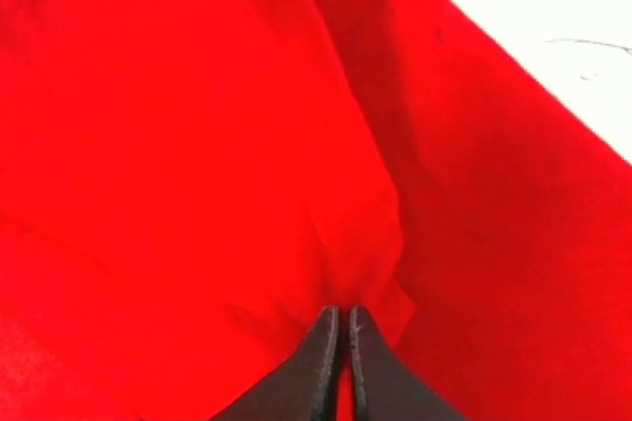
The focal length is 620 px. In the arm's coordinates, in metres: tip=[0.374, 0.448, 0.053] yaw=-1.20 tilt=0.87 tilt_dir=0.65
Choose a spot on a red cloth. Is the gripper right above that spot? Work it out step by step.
Red cloth: at (166, 116)
Going straight down, the gripper lands at: (368, 307)
Error right in the picture: about -0.061 m
Error up in the picture: about 0.054 m
Picture right, in the arm's axes = (cos(yaw), sin(yaw)) = (cos(-1.20), sin(-1.20)) = (0.362, -0.932)
Picture up, in the arm's axes = (-sin(yaw), cos(yaw)) = (0.932, 0.362)
Move = error right * picture right + error up * picture up = -0.061 * (0.362, -0.932) + 0.054 * (0.932, 0.362) = (0.028, 0.076) m
New position = tip + move = (0.374, 0.448) + (0.028, 0.076) = (0.402, 0.524) m
Distance to move = sqrt(0.028^2 + 0.076^2) = 0.081 m
Lined up (within 0.02 m)? 0.081 >= 0.02, so no
